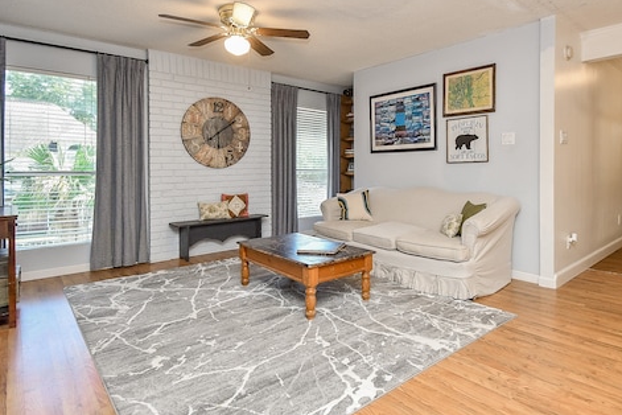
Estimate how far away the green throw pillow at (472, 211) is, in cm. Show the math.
Edge pixels: (486, 203), (458, 233)
True size ≈ 40.1 cm
Size in pixels = √((486 − 458)² + (233 − 203)²) = 41 px
Focal length ≈ 390 px
Distance from the camera = focal length × true size ÷ size in pixels = 390 × 40.1 ÷ 41 = 381.4 cm
